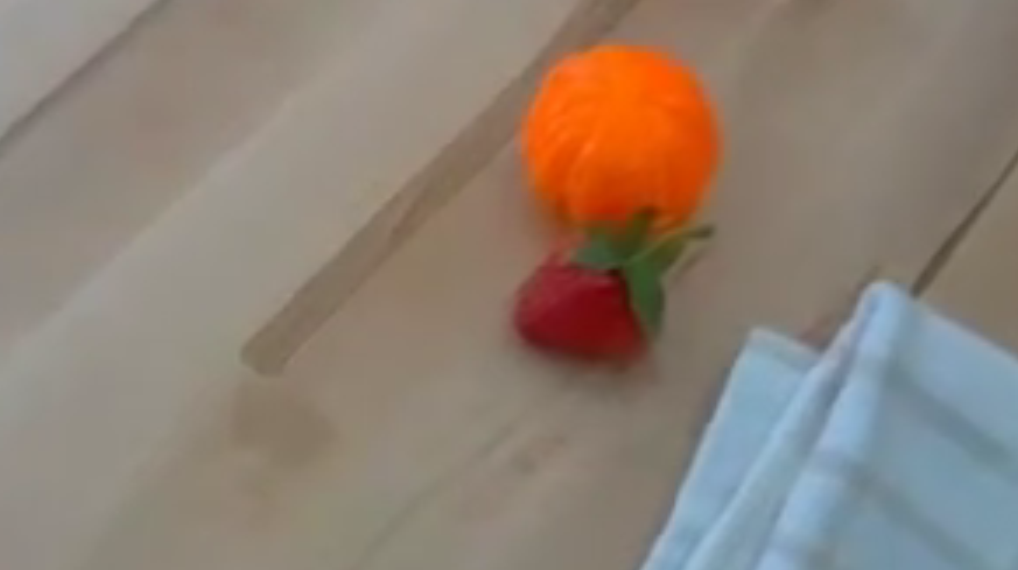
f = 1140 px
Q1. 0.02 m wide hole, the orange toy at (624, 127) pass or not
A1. no

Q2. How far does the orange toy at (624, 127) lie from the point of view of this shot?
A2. The camera is 0.289 m from the orange toy at (624, 127).

